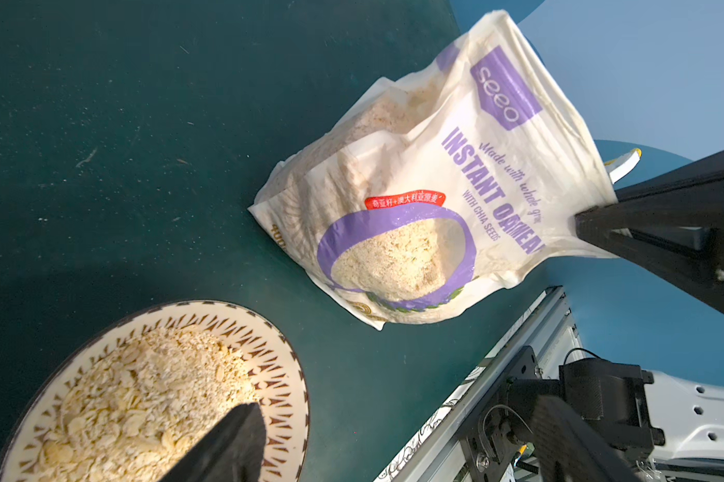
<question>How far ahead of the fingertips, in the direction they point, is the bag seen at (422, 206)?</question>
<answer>91 mm</answer>
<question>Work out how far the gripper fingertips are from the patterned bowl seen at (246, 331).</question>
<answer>114 mm</answer>
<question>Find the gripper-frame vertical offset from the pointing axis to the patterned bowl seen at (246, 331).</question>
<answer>46 mm down</answer>
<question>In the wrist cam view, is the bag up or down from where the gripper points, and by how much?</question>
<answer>9 mm up</answer>
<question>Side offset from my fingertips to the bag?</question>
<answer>11 mm right</answer>
